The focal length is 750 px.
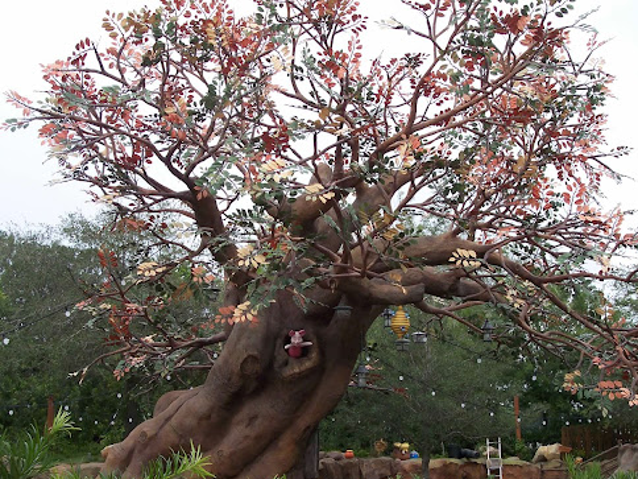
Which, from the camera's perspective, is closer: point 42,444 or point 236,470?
point 42,444

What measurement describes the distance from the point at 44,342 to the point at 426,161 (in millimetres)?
16446

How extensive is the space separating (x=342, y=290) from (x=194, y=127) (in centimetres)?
204

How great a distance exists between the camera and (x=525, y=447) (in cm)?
2259

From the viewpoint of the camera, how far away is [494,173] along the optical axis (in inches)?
301

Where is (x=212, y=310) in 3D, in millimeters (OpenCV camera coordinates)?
(-2647, 1776, 18773)

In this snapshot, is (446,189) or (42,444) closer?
(42,444)

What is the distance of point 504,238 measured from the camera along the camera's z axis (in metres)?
7.41

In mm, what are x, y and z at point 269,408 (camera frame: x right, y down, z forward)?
(-502, 1714, 7633)

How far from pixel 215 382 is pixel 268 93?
2.97 m

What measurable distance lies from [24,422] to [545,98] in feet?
67.3

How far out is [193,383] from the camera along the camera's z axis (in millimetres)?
19851

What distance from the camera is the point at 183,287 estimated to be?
6.86 meters

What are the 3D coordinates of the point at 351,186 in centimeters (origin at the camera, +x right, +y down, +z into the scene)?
(31, -51, 721)

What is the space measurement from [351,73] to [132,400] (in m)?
14.8

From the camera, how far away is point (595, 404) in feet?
23.0

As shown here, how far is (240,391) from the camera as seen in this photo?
770 centimetres

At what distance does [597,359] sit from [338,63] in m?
3.56

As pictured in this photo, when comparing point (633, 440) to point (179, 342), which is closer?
point (179, 342)

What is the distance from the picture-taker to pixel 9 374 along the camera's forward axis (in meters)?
20.9

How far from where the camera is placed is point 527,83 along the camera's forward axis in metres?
6.53

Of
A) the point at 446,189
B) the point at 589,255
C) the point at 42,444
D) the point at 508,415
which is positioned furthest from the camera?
the point at 508,415

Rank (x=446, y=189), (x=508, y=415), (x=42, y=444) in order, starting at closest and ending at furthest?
(x=42, y=444)
(x=446, y=189)
(x=508, y=415)
